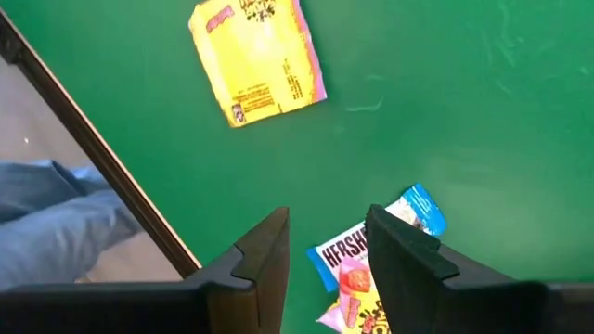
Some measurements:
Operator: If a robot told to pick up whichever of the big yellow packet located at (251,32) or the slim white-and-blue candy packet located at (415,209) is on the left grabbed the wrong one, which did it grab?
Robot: the slim white-and-blue candy packet
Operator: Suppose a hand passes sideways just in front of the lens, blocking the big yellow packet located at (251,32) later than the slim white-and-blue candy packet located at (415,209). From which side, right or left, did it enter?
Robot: right
